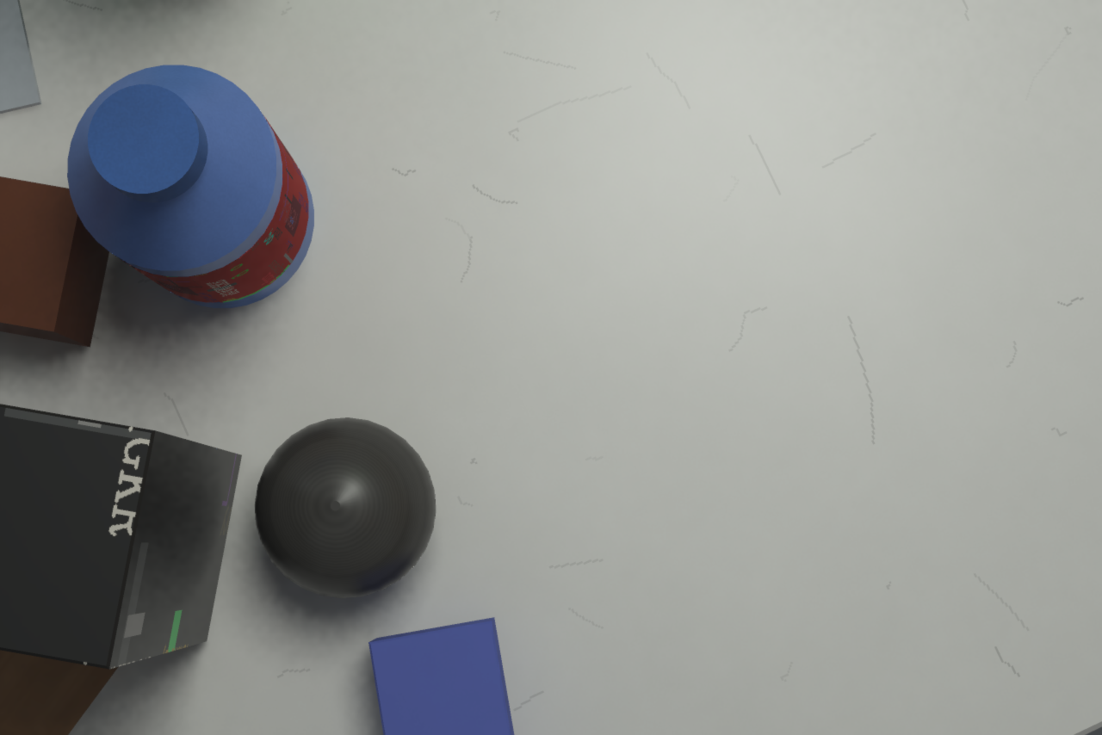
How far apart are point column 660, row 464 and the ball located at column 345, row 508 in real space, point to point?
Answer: 11.4 cm.
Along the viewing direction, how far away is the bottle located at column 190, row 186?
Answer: 50.5 cm.
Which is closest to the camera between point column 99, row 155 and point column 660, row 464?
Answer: Point column 99, row 155.
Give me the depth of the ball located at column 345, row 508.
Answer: 55.0 cm.
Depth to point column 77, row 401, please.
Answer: 61.0 cm.
